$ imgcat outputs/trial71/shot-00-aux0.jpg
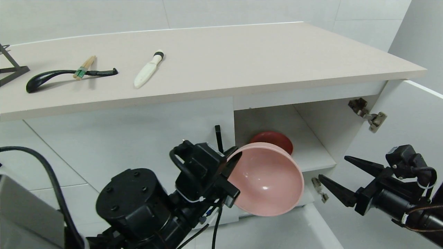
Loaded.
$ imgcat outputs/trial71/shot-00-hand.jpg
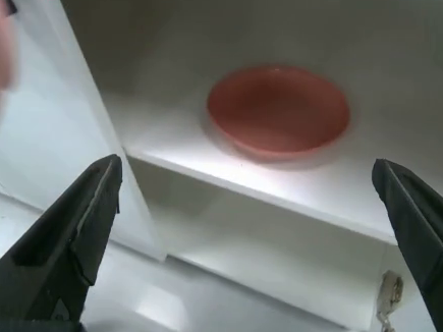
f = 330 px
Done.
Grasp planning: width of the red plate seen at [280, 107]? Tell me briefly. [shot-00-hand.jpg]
Looks like 6.4 inches.
